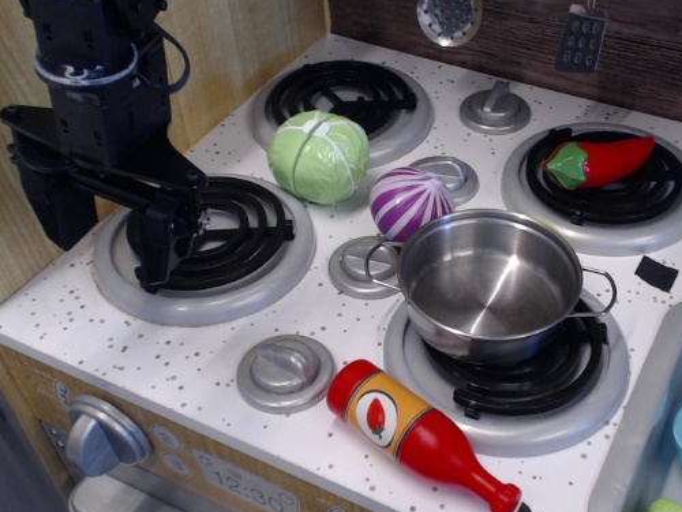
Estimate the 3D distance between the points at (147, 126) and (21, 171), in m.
0.064
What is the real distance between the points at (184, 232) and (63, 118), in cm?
7.7
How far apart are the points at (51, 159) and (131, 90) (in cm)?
6.4
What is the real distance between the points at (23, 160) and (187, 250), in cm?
8.2
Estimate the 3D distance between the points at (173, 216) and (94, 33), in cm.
8.5
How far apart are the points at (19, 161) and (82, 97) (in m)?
0.062
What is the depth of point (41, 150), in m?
0.378
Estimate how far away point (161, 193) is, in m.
0.368
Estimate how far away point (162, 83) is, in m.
0.371
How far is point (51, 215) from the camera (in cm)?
39.3
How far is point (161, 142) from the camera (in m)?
0.375
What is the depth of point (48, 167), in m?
0.380
